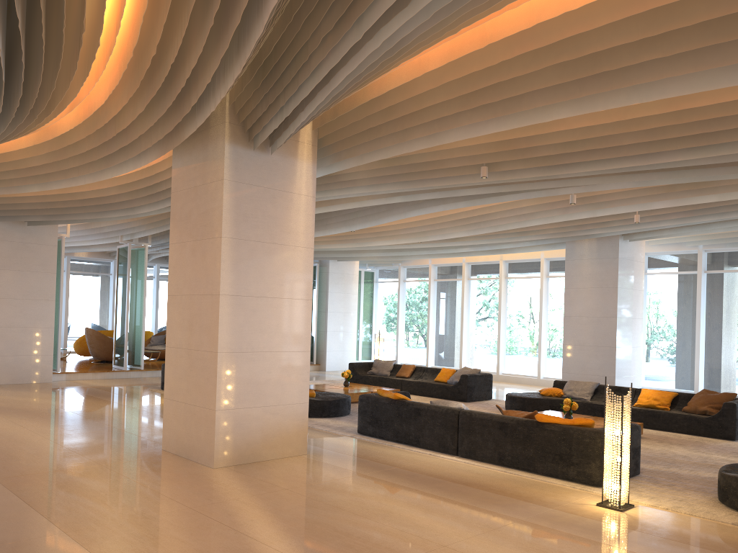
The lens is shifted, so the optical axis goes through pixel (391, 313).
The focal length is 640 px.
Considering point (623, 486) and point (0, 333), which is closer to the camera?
point (623, 486)

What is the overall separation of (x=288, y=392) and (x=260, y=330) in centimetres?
84

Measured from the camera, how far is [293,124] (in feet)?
20.9

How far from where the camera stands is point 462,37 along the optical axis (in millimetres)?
5432

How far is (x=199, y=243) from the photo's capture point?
7.25 metres

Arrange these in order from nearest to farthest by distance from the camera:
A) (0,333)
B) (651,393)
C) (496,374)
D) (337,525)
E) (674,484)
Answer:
(337,525)
(674,484)
(651,393)
(0,333)
(496,374)

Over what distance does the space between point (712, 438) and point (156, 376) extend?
1298cm

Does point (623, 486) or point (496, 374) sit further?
point (496, 374)

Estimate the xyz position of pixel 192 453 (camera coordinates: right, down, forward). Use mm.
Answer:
(-2237, 1579, 7208)

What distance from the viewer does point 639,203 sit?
986 centimetres

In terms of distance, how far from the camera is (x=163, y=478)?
640 centimetres

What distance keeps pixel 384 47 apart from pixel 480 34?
109 cm

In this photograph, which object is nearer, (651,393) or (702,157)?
(702,157)

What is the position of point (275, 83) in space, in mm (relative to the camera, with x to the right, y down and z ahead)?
(-1061, -2110, 5871)

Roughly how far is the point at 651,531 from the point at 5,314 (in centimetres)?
1376

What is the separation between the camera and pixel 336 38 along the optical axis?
4485mm

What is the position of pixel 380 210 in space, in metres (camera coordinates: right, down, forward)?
(-0.20, -1.90, 11.82)

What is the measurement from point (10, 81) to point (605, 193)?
8.06m

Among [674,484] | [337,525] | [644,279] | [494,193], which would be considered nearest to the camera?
[337,525]

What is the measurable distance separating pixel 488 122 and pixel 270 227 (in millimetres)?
2734

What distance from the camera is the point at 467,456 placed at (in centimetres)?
769

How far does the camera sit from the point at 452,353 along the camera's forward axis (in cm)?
1993

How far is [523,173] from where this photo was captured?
8033mm
